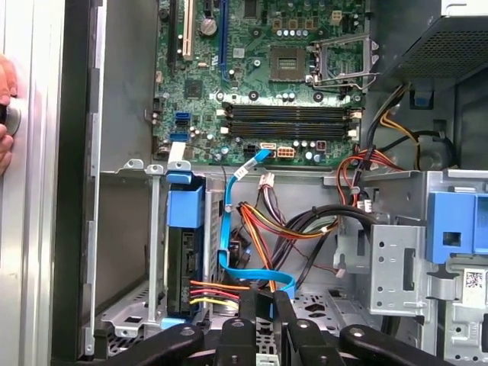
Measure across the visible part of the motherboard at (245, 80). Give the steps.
Actual span ≈ 24.0 cm
Opposite edges: (156, 78), (365, 84)
Span in the image = √((365 − 156)² + (84 − 78)²) = 209 px
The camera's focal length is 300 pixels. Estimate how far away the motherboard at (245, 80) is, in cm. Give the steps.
Distance = focal length × actual span / span in the image = 300 × 24.0 / 209 = 34.4 cm
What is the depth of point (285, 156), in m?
0.339
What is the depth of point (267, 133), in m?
0.344
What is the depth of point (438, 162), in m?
0.342
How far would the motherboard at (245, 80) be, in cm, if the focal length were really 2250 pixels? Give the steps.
Distance = focal length × actual span / span in the image = 2250 × 24.0 / 209 = 258.4 cm
